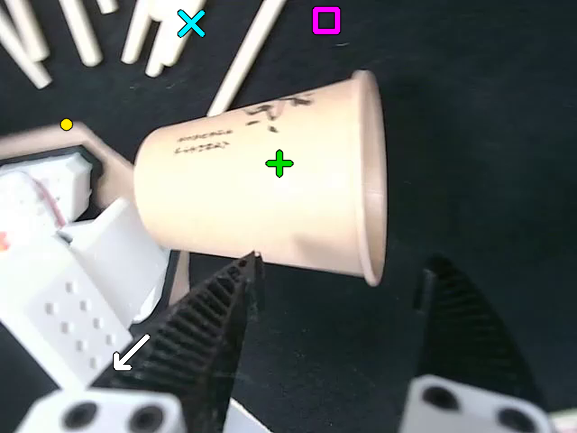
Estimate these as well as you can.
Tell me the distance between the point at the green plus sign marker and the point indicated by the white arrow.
81 millimeters.
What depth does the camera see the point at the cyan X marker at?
167 millimeters.
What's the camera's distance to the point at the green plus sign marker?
141 millimeters.
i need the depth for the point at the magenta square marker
162 millimeters.
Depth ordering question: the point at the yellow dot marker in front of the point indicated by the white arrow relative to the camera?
No.
